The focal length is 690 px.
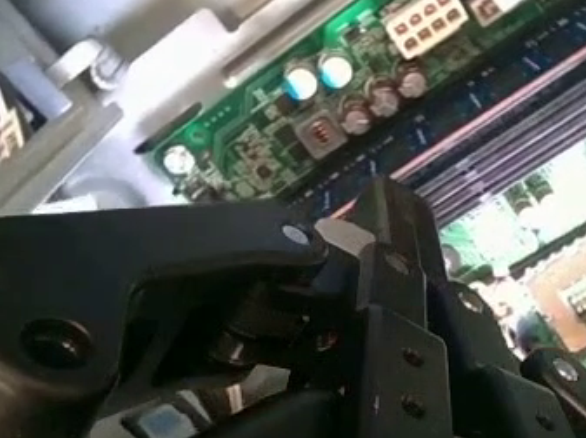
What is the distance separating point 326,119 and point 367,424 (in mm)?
122

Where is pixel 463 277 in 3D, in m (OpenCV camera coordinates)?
(0.054, 0.018, 0.213)

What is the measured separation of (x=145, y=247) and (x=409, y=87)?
105 millimetres

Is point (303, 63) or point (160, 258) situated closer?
point (160, 258)

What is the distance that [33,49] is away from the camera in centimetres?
18.6

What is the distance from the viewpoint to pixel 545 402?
0.304 ft

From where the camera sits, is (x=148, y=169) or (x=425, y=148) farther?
(x=148, y=169)

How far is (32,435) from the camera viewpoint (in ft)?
0.220

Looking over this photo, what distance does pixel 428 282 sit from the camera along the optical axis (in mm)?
126

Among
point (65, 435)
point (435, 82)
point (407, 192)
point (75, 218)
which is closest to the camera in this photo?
point (65, 435)

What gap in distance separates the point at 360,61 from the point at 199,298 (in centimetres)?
10.5

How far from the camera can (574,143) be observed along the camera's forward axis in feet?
0.613

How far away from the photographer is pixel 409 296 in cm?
11.1

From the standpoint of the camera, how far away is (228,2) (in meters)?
0.195

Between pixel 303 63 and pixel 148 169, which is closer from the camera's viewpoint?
pixel 303 63

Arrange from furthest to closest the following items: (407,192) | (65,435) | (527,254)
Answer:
(527,254), (407,192), (65,435)

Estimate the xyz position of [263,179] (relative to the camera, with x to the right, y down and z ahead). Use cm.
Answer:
(-0.8, -1.1, 20.2)

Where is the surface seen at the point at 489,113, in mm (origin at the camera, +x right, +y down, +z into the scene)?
(46, -25, 159)

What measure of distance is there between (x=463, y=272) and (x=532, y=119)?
2.12 inches

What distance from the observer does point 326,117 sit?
7.31 inches

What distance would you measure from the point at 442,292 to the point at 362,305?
0.027m

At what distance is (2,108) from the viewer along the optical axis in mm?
189

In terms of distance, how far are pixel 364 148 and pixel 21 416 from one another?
0.440 feet
